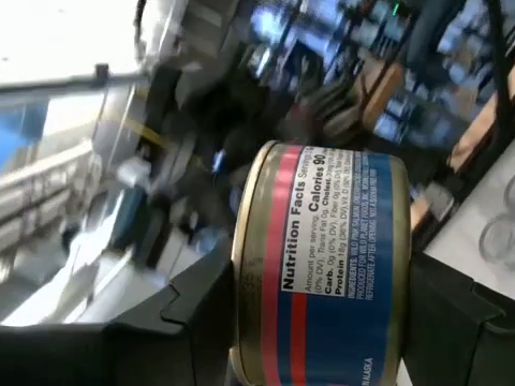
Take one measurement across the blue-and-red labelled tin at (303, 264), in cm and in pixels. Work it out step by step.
Physical size ≈ 4.3 cm
Edge pixels: (233, 264), (408, 266)
Size in pixels = √((408 − 233)² + (266 − 264)²) = 175 px
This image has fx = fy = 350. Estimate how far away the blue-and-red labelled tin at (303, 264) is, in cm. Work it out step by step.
Depth = focal length × physical size / size in pixels = 350 × 4.3 / 175 = 8.6 cm
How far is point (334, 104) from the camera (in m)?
0.286
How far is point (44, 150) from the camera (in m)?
3.265
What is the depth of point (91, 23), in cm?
308.9
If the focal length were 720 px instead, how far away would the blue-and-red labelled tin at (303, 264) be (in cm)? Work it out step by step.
Depth = focal length × physical size / size in pixels = 720 × 4.3 / 175 = 17.7 cm
